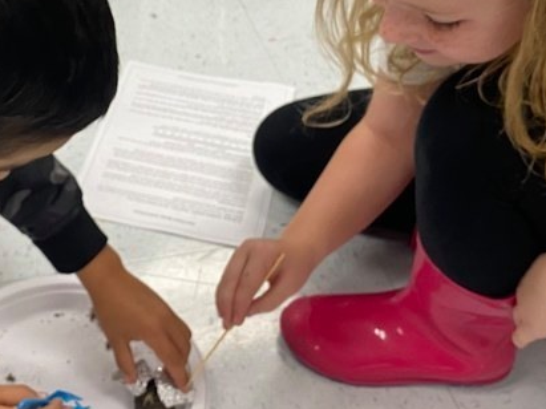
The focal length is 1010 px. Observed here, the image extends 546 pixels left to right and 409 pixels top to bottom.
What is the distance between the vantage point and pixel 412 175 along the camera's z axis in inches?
43.5

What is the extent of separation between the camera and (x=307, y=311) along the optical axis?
107 cm

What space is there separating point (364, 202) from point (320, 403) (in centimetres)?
21

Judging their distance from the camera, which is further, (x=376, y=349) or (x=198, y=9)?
(x=198, y=9)

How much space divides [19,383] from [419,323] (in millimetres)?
402

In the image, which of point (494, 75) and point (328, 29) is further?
point (328, 29)

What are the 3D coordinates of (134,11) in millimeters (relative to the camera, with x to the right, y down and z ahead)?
(-197, -277, 1420)

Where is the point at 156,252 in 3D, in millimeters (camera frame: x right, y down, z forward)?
(-132, 54, 1136)

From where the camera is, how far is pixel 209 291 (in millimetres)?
1109

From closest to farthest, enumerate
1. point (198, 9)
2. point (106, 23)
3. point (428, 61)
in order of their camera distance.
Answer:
point (106, 23) < point (428, 61) < point (198, 9)

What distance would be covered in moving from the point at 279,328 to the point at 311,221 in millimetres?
122

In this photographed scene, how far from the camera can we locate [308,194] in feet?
3.67

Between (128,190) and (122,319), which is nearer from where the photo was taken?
(122,319)

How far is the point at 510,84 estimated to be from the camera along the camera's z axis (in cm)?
78

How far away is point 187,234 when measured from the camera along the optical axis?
116 cm

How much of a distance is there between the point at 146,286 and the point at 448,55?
402 mm

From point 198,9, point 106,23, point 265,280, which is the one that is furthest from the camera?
point 198,9

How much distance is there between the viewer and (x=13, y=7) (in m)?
0.56

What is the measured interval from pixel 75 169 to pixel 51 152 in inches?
20.5

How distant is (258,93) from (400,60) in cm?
39

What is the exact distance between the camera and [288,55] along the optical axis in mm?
1383

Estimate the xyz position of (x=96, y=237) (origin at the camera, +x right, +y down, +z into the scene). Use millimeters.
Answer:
(-171, 32, 967)

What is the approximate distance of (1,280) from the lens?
1.09 m
